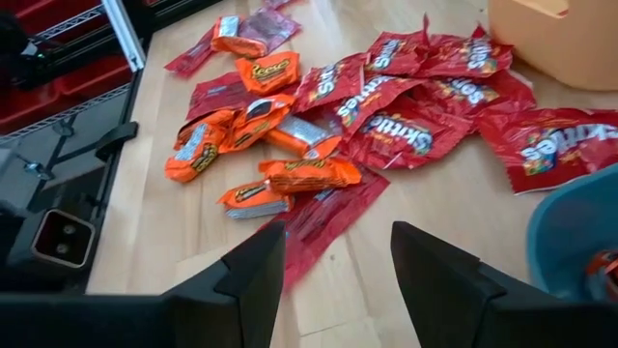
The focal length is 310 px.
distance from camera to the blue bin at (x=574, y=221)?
5.2 inches.
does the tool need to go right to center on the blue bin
Yep.
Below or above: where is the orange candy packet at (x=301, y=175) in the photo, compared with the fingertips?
Above.
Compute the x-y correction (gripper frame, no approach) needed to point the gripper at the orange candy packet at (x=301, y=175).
Left 0.7 inches, down 1.0 inches.
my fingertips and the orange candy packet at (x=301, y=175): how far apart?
4.8 inches.
